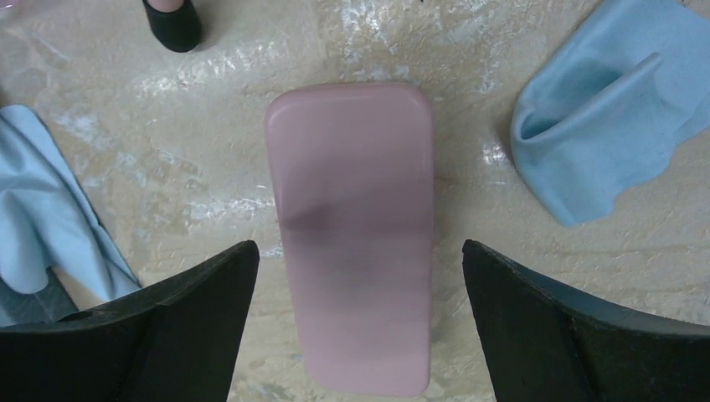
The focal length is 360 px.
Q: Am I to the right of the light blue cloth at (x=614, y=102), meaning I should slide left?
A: No
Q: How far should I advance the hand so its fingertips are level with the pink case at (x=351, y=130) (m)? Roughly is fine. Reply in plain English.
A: In the pointing direction, the distance still to close between the jaws and the pink case at (x=351, y=130) is 0.04 m.
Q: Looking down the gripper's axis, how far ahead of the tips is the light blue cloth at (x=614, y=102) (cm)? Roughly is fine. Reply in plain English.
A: Along the tool axis, the light blue cloth at (x=614, y=102) sits beyond the tool tip by 4 cm.
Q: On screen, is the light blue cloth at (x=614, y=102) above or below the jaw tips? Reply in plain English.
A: The light blue cloth at (x=614, y=102) appears above the jaw tips in the photo.
